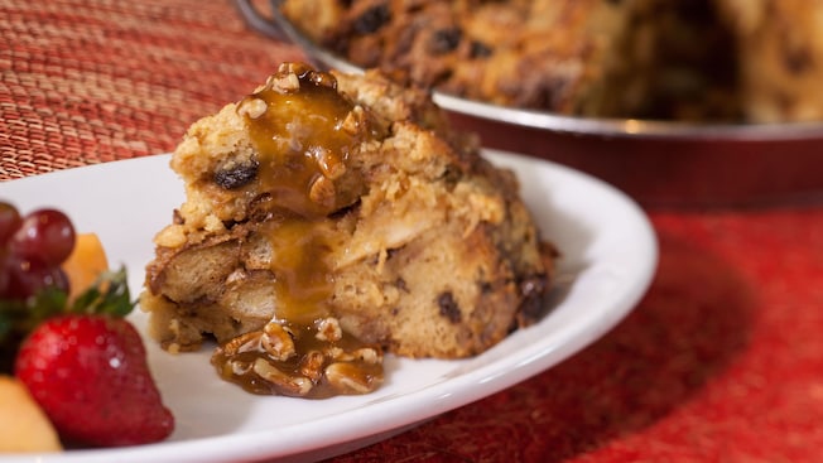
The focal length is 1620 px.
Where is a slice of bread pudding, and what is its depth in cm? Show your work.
Location: (345, 222)
Endpoints: (174, 211), (549, 245)
Size in the image = √((549 - 174)² + (245 - 211)²) = 377 px
True size ≈ 10.9 cm
Depth = focal length × true size / size in the image = 1620 × 10.9 / 377 = 46.8 cm
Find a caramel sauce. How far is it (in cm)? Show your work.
Location: (301, 236)
Endpoints: (298, 395), (303, 67)
Size in the image = √((303 - 298)² + (395 - 67)²) = 328 px
True size ≈ 9.2 cm
Depth = focal length × true size / size in the image = 1620 × 9.2 / 328 = 45.4 cm
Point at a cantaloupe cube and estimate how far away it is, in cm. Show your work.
Location: (85, 264)
Endpoints: (72, 299), (95, 234)
Size in the image = √((95 - 72)² + (299 - 234)²) = 69 px
True size ≈ 1.7 cm
Depth = focal length × true size / size in the image = 1620 × 1.7 / 69 = 39.9 cm
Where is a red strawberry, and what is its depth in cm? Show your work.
Location: (94, 381)
Endpoints: (34, 331), (163, 438)
Size in the image = √((163 - 34)² + (438 - 331)²) = 168 px
True size ≈ 3.9 cm
Depth = focal length × true size / size in the image = 1620 × 3.9 / 168 = 37.6 cm
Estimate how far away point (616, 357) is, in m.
0.569
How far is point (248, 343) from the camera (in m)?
0.452
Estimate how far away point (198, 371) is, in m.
0.445
